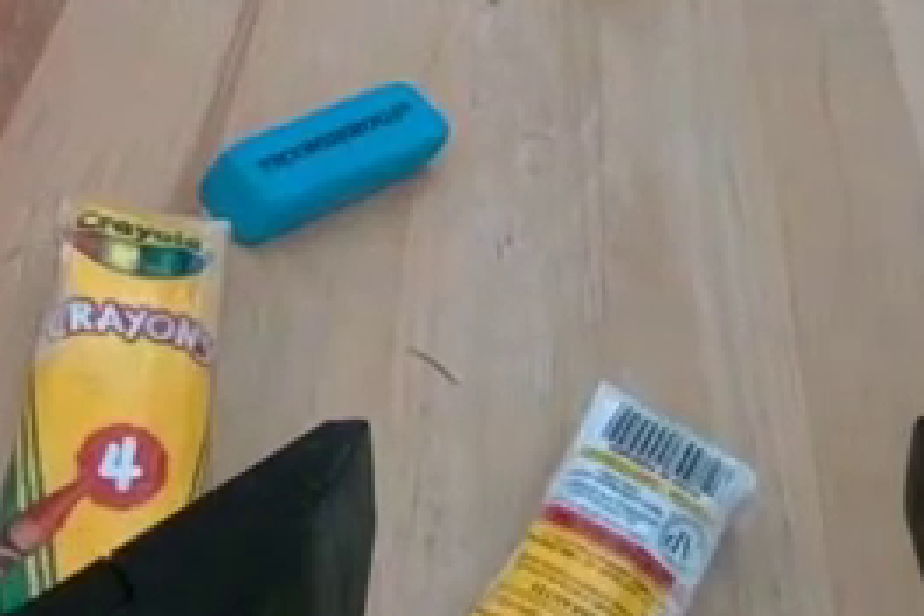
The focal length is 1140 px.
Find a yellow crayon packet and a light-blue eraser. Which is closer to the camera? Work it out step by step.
Yellow crayon packet: pixel (117, 418), depth ≈ 19.4 cm
Light-blue eraser: pixel (302, 169), depth ≈ 25.4 cm
Depths: 19.4 < 25.4
Answer: yellow crayon packet
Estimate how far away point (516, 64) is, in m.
0.311
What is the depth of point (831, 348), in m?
0.268
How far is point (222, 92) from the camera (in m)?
0.280
